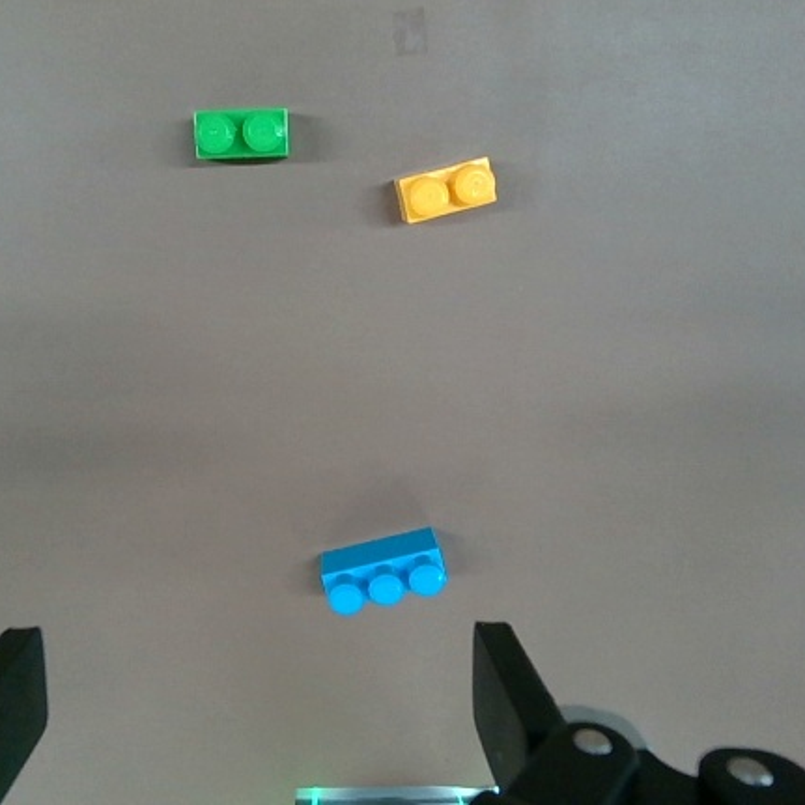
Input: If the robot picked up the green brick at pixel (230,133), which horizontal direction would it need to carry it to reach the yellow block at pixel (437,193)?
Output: Right.
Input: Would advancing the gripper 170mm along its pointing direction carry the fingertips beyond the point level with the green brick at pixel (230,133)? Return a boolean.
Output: False
